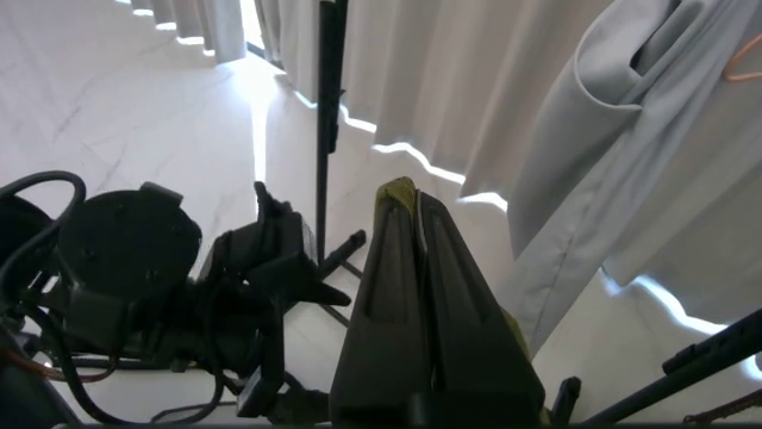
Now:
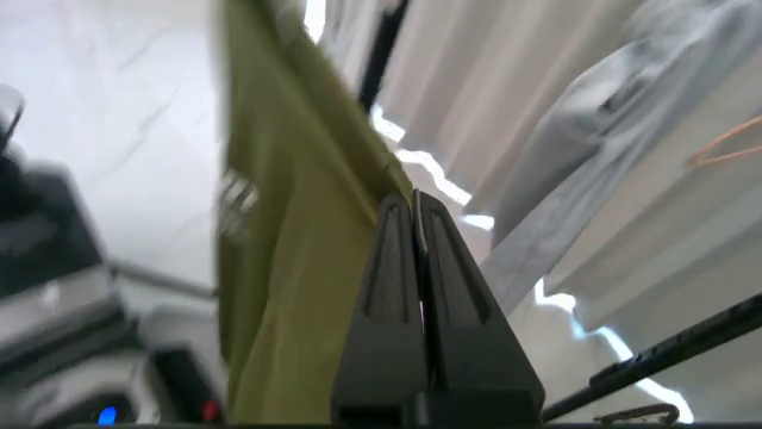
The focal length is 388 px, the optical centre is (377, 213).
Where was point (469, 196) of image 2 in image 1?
[462, 177]
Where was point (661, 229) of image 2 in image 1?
[677, 165]
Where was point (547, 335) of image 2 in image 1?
[581, 303]
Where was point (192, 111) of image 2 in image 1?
[147, 165]
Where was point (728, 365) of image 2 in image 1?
out of view
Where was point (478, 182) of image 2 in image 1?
[468, 162]
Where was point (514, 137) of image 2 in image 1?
[496, 105]
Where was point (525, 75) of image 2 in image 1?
[491, 36]
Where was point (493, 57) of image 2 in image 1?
[452, 25]
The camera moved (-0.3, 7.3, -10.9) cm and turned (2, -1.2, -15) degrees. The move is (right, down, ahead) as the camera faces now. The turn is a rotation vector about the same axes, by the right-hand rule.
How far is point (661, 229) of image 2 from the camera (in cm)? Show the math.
Same point in image 1: (677, 165)
Lens distortion: small
Without the rotation = (677, 165) rotated by (-2, 1.2, 15) degrees = (691, 259)
Disparity in x = 691 - 661 = 30 px
Pixels from centre = 691 - 377 = 314 px
Depth = (focal length * move right - pixels from centre * move ahead) / disparity = (388 * (-0.3) - 314 * (-10.9)) / 30 = (-116.4 - (-3422.6)) / 30 = 3306.2 / 30 = 110.2 cm
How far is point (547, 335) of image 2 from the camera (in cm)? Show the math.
Same point in image 1: (581, 303)
Lens distortion: small
Without the rotation = (581, 303) rotated by (-2, 1.2, 15) degrees = (561, 370)
Disparity in y = 370 - 335 = 35 px
Pixels from centre = 370 - 213 = 157 px
Depth = (focal length * move down - pixels from centre * move ahead) / disparity = (388 * 7.3 - 157 * (-10.9)) / 35 = (2832.4 - (-1711.3)) / 35 = 4543.7 / 35 = 129.8 cm
